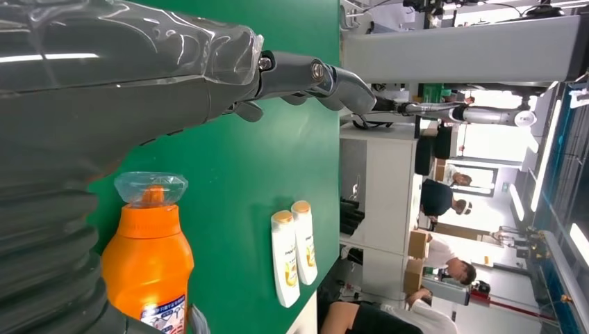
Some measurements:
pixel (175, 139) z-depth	30.8 cm
